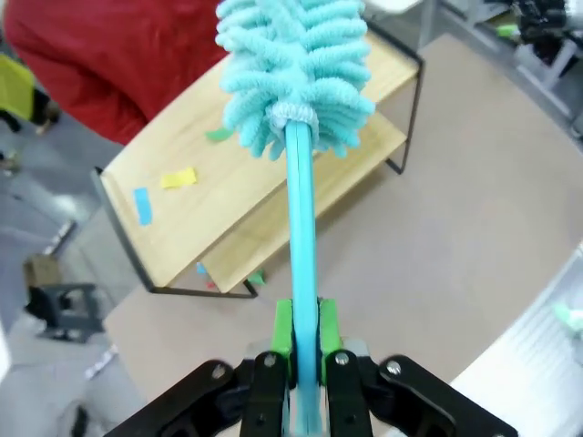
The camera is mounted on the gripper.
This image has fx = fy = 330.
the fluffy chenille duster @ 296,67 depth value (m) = 0.117
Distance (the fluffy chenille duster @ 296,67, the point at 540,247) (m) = 0.694
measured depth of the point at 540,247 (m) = 0.565
